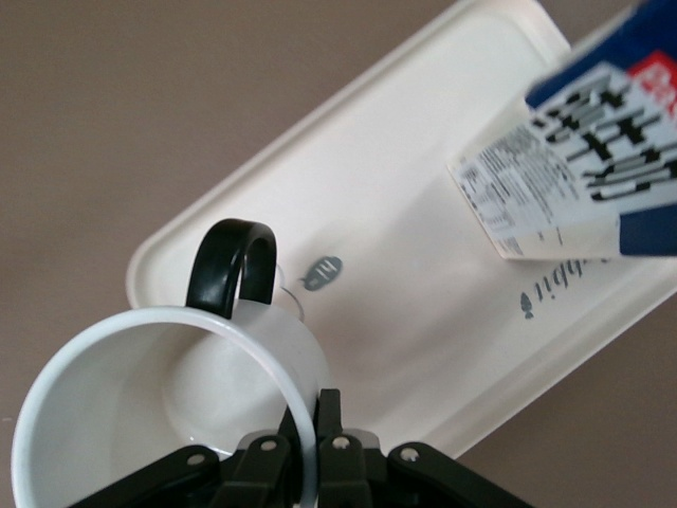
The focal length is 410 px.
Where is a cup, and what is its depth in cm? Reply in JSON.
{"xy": [153, 381], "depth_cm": 17.1}
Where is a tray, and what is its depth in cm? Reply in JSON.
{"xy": [442, 336], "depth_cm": 26.3}
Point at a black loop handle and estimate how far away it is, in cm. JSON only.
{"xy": [238, 246], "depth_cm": 13.5}
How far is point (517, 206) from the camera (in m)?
0.209
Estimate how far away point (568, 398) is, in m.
0.264
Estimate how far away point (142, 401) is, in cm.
16.7
